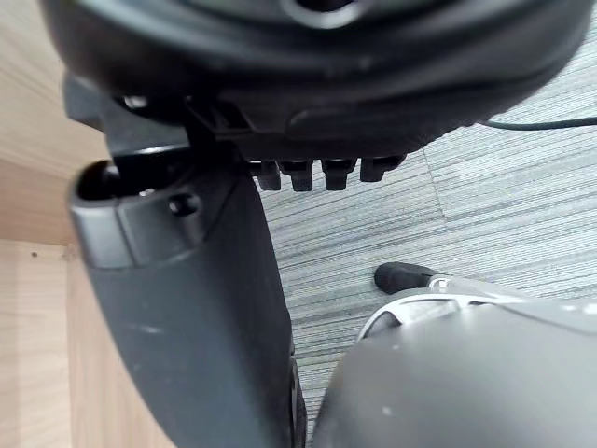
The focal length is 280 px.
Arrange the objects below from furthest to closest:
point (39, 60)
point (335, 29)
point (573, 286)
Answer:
point (573, 286) > point (39, 60) > point (335, 29)

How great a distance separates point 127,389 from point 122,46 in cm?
74.5

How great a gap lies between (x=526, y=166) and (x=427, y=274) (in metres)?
0.28

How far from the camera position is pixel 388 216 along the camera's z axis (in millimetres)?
589

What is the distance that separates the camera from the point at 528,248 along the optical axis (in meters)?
0.50

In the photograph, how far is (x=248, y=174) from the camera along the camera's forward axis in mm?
70

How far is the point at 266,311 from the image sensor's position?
2.69 inches

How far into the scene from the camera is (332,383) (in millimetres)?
134

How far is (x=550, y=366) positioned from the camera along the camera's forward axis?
99mm

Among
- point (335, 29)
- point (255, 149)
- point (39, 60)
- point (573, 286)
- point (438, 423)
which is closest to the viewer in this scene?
point (335, 29)

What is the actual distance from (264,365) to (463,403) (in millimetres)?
75

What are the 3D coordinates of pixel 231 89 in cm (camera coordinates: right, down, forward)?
(-1.2, -2.3, 4.7)

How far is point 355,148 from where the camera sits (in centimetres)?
7.0

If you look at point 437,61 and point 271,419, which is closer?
point 437,61

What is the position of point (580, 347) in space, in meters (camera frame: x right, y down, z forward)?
(0.105, 0.046, 0.105)

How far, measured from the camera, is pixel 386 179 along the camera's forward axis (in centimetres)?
60.5

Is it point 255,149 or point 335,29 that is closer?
point 335,29

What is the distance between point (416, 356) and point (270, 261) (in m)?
0.09

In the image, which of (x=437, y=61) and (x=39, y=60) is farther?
(x=39, y=60)

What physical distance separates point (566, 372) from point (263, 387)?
105mm

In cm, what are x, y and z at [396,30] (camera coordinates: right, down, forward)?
(1.3, -2.9, 4.1)

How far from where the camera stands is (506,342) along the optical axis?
0.384 ft
